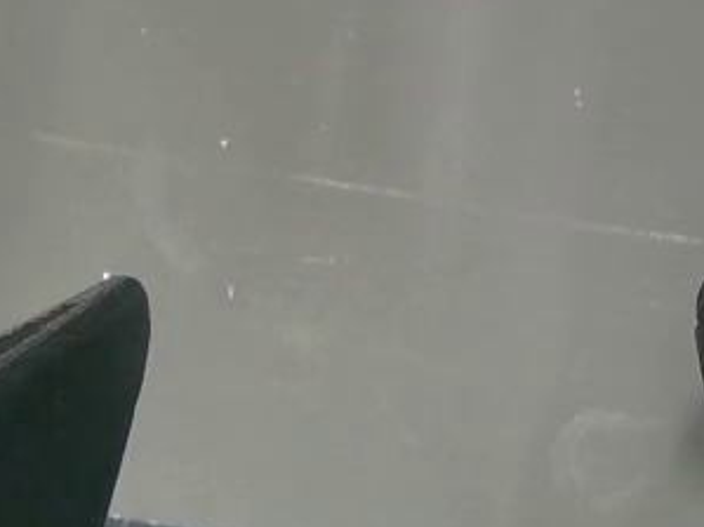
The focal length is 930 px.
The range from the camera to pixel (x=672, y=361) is 435 millimeters.
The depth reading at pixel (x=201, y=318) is 464 millimeters.
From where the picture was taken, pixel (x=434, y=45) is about 426 millimeters away.
